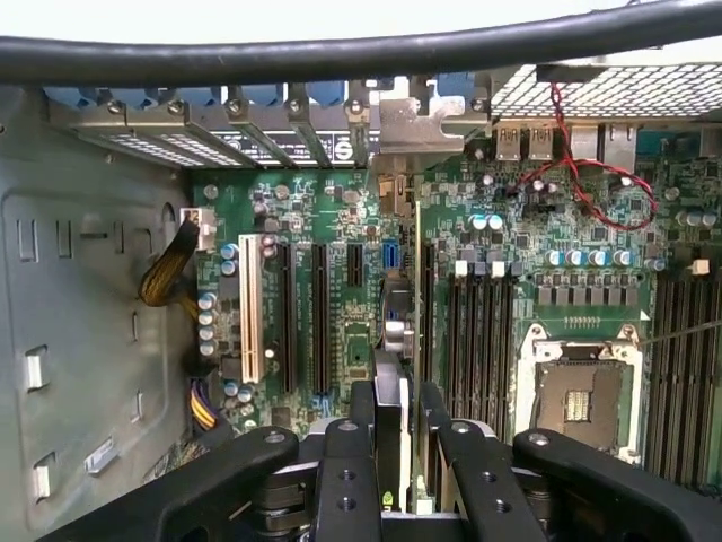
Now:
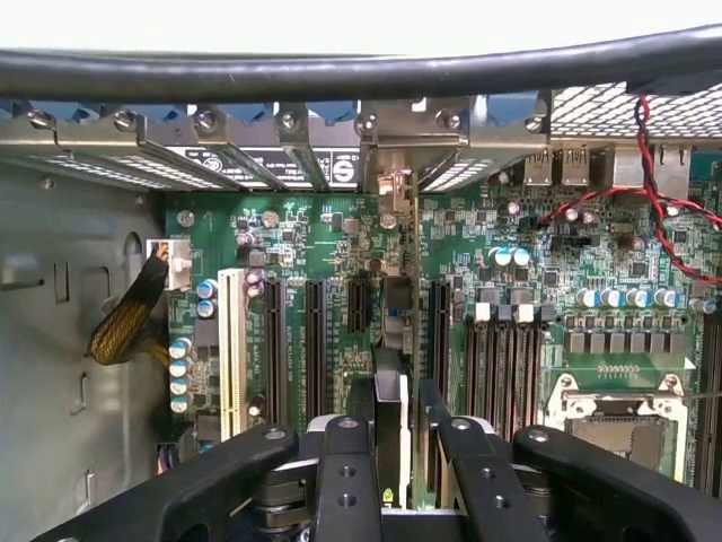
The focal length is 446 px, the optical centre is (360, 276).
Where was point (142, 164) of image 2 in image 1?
[183, 142]
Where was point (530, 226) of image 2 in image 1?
[502, 195]
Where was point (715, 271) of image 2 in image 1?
[667, 234]
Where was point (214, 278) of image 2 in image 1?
[235, 242]
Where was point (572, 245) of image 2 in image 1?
[539, 212]
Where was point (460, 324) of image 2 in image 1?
[444, 281]
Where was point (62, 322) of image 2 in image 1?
[119, 269]
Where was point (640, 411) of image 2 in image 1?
[601, 356]
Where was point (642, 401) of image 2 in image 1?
[602, 347]
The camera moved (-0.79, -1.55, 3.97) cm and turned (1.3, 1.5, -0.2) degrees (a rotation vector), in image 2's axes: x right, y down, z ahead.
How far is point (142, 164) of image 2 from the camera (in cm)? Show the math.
Same point in image 1: (183, 142)
Lens distortion: small
With the camera's turn undone = (183, 142) rotated by (-1.3, -1.5, 0.2) degrees = (171, 151)
Disparity in x = 171 - 142 = 29 px
Pixels from centre = 171 - 360 = -189 px
Depth = (focal length × move right - pixels from centre × move ahead) / disparity = (446 × (-0.79) - (-189) × 3.97) / 29 = (-352.34 - (-750.33)) / 29 = 397.99 / 29 = 13.7 cm
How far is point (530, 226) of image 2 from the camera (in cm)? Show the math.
Same point in image 1: (502, 195)
Lens distortion: small
With the camera's turn undone = (502, 195) rotated by (-1.3, -1.5, 0.2) degrees = (489, 206)
Disparity in x = 489 - 530 = -41 px
Pixels from centre = 489 - 360 = 129 px
Depth = (focal length × move right - pixels from centre × move ahead) / disparity = (446 × (-0.79) - 129 × 3.97) / (-41) = (-352.34 - 512.13) / (-41) = -864.47 / (-41) = 21.1 cm
